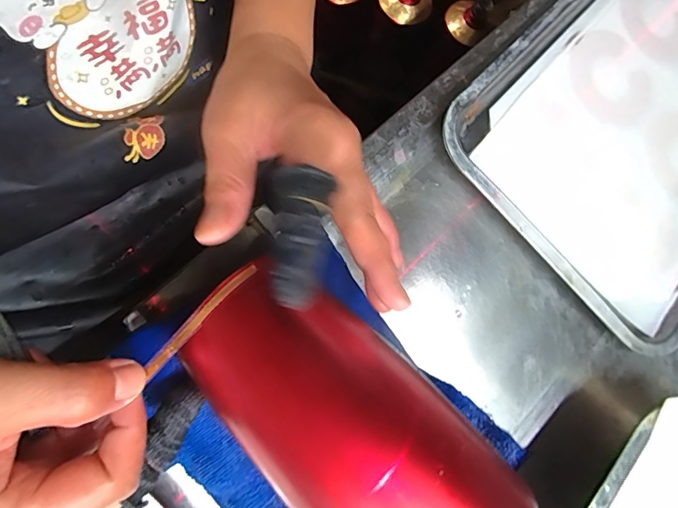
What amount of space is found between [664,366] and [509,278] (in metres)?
0.15

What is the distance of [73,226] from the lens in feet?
0.98

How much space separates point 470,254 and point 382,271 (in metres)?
0.15

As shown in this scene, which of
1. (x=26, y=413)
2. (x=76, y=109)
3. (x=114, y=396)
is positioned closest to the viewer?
(x=26, y=413)

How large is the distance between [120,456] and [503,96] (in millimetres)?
343

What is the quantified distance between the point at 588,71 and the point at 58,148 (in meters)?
0.40

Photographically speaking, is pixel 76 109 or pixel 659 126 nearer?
pixel 76 109

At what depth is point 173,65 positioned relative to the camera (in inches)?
10.07

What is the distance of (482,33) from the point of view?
1.856ft

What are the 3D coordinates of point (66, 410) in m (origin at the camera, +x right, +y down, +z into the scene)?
(-0.101, 0.057, 0.179)

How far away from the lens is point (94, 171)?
0.23m

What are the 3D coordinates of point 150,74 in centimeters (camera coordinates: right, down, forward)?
(-10.5, -10.2, 24.7)

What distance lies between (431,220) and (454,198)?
0.085 feet

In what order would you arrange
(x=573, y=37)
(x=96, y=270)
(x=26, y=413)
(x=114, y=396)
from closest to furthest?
1. (x=26, y=413)
2. (x=114, y=396)
3. (x=96, y=270)
4. (x=573, y=37)

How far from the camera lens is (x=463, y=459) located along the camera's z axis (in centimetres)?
20.4

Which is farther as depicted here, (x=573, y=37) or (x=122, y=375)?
(x=573, y=37)

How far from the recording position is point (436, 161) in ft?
1.10

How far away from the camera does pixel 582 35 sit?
0.37 m

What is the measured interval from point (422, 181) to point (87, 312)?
0.842 ft

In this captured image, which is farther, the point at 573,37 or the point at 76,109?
the point at 573,37

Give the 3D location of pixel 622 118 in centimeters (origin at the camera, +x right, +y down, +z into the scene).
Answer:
(25.3, -12.1, 37.7)

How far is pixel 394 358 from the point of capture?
22.3 cm

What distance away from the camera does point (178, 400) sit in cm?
23.0
